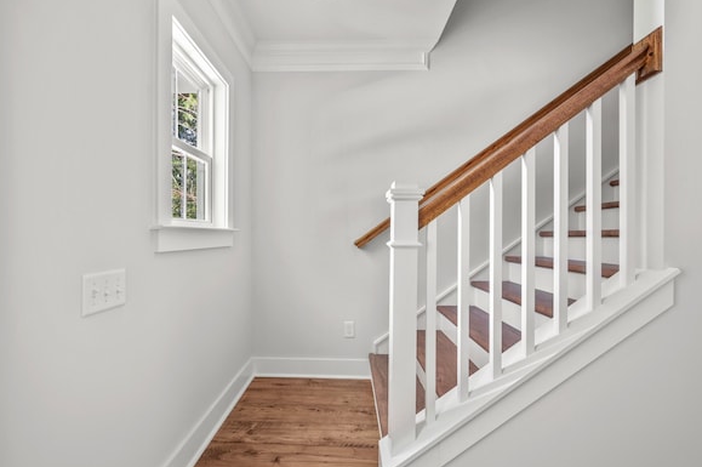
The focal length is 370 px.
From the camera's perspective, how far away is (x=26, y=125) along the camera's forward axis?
0.79m

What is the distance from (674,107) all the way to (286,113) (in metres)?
2.05

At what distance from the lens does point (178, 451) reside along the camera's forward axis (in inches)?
58.2

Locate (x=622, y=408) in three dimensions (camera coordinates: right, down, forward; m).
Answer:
(0.89, 0.58, 1.25)

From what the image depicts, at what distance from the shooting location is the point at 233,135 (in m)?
2.21

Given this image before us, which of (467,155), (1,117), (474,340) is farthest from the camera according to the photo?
(467,155)

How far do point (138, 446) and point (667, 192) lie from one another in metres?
1.97

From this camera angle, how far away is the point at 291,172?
102 inches

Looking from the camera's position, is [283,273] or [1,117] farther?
[283,273]

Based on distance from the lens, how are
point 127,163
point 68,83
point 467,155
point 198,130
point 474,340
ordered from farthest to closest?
point 467,155 → point 198,130 → point 474,340 → point 127,163 → point 68,83

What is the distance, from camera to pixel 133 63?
1.18 metres

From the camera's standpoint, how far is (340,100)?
2569 mm

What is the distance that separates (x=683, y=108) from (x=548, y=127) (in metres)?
0.47

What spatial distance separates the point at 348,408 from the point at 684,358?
4.97 feet

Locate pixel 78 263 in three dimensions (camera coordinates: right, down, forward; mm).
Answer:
(-714, 79, 944)

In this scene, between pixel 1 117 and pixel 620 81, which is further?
pixel 620 81

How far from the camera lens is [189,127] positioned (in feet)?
6.48

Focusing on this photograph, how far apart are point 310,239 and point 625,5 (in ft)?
8.77

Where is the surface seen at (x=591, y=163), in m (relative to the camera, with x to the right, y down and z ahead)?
(0.80, -0.23, 1.26)

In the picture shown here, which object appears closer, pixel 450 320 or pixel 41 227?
pixel 41 227

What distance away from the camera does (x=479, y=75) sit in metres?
2.57

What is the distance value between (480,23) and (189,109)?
2.00 metres

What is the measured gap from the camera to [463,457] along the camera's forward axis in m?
1.23
